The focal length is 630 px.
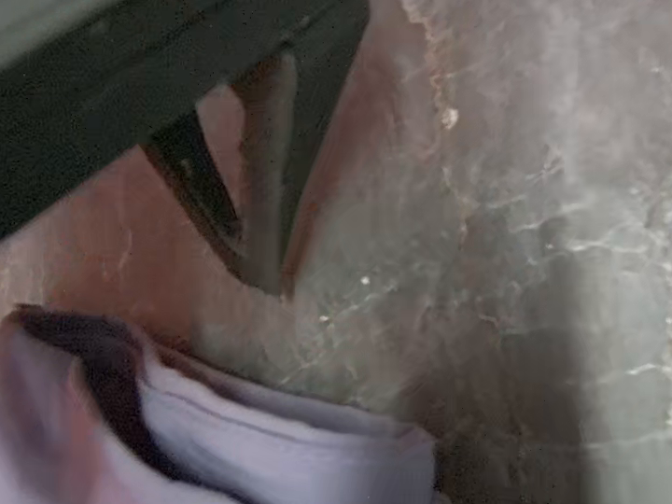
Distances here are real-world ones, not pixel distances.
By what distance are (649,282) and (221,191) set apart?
0.098 metres

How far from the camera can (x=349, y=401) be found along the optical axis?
0.149 m

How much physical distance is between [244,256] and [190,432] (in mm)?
40

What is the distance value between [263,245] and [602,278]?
7.4cm

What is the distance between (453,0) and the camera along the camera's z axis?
15.3 cm

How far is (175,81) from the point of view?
3.17 inches

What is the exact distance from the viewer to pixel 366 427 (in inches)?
5.62

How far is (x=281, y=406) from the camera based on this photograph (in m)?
0.161

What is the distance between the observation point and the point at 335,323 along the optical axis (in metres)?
0.157

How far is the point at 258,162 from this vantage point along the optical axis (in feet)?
0.414

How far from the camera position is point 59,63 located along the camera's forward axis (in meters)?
0.071

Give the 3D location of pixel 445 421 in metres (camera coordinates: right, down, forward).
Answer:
(0.023, 0.034, 0.131)

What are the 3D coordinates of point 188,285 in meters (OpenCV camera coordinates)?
(-0.039, 0.009, 0.196)

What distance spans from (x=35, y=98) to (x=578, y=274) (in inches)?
3.51

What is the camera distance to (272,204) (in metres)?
0.134

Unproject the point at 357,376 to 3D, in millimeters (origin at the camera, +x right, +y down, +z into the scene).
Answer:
(6, 27, 149)
